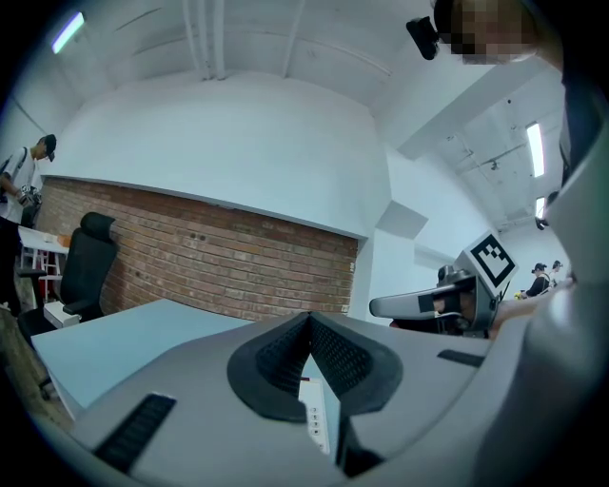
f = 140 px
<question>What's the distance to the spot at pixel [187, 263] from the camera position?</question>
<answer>It's 29.5in away.</answer>
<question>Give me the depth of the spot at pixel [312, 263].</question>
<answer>I'd say 37.9in.</answer>
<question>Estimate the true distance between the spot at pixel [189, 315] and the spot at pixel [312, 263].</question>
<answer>Just about 31.7in.</answer>
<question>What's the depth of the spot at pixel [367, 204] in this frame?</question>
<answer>Looks like 39.5in.</answer>
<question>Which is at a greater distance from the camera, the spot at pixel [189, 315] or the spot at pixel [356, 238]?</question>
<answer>My answer is the spot at pixel [356, 238].</answer>
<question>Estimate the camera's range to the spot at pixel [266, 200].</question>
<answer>Somewhere near 31.8in.</answer>
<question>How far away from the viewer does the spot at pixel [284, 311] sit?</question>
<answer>That's 33.9in.</answer>
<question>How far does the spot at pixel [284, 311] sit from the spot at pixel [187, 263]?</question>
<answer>Straight line: 26.9in.</answer>
